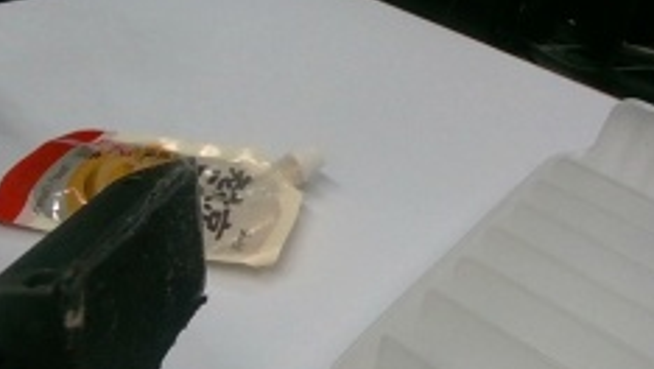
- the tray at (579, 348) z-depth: 245 millimetres
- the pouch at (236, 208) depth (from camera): 342 millimetres
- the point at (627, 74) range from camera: 1970 millimetres
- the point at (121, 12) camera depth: 573 millimetres
